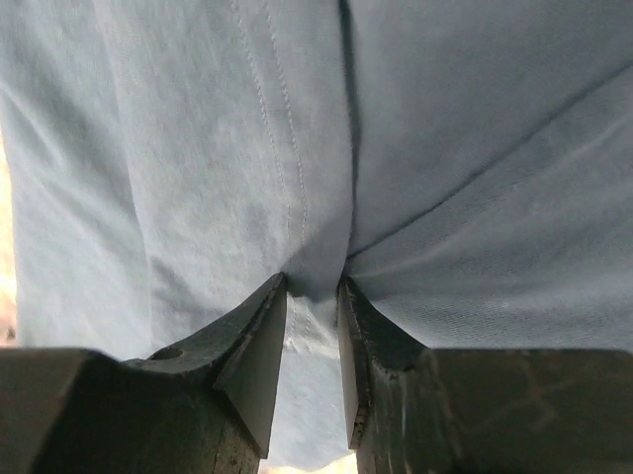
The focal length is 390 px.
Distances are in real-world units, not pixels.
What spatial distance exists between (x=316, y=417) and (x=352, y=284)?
4.22 inches

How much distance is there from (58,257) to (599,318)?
0.251 m

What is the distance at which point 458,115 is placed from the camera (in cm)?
9.7

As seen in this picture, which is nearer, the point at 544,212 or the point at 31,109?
the point at 544,212

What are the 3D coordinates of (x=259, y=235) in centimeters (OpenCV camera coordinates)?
(-2.4, 0.0, 14.4)

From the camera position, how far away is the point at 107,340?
0.249 meters

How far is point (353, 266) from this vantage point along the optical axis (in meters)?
0.137

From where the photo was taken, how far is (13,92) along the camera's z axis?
147 mm

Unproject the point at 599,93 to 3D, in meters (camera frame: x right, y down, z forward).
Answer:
(0.061, -0.031, 0.085)

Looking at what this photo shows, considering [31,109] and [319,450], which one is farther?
[319,450]

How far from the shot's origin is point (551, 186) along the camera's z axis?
99 mm

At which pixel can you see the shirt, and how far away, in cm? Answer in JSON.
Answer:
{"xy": [475, 148], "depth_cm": 10.1}

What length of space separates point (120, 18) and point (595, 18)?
123 mm

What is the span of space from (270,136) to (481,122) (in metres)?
0.061

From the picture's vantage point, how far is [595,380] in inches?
1.26

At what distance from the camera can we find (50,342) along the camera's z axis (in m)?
0.277

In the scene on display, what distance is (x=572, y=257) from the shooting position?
0.355 ft

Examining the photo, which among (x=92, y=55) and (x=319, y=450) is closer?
(x=92, y=55)
